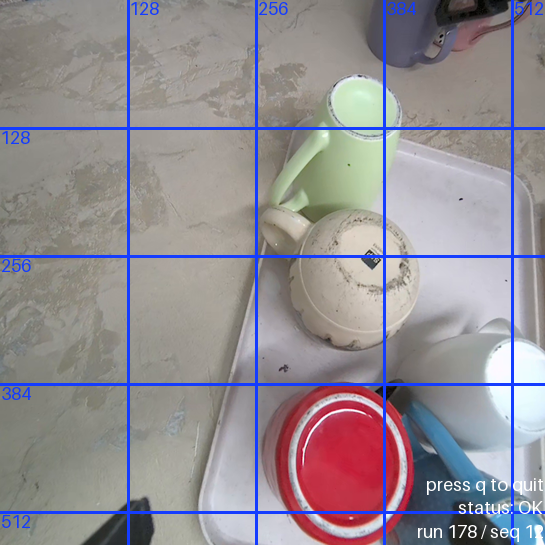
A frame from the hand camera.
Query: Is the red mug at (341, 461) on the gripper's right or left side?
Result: right
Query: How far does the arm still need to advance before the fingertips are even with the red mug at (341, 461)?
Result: 7.1 centimetres
